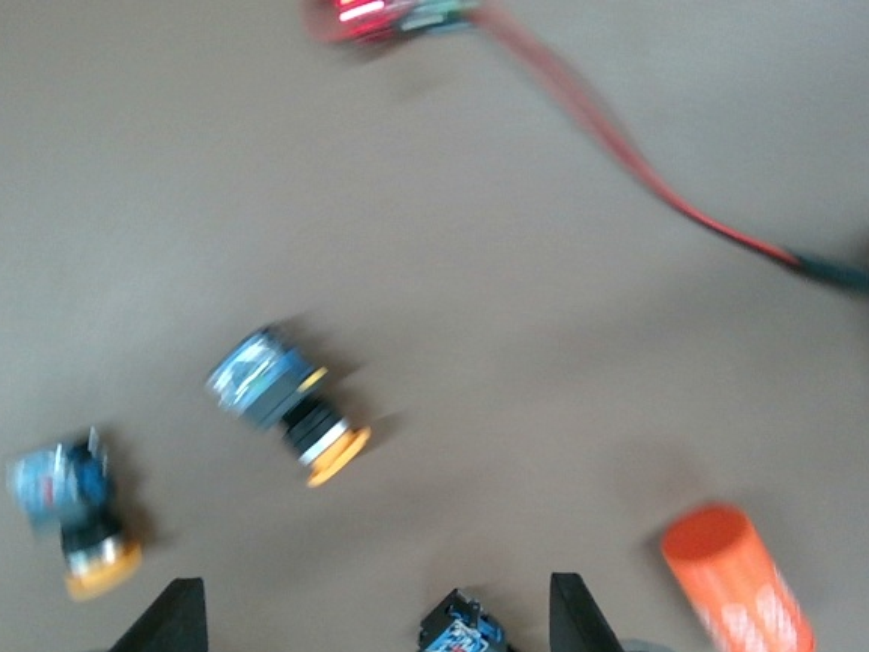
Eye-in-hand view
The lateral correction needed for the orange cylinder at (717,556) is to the right.
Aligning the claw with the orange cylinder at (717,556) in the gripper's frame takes 15.6 centimetres right and 4.0 centimetres down.
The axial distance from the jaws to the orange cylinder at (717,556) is 11.6 centimetres.
